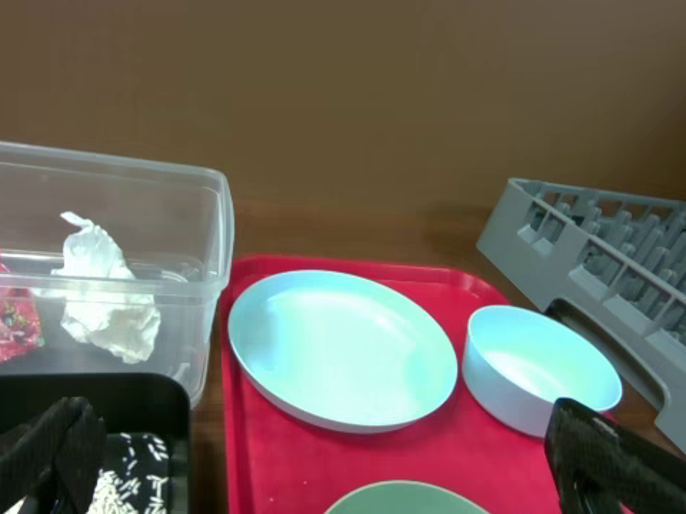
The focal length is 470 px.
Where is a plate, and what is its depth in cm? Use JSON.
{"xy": [345, 351], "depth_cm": 38.4}
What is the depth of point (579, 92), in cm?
64.2
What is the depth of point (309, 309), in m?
0.42
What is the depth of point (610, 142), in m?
0.69
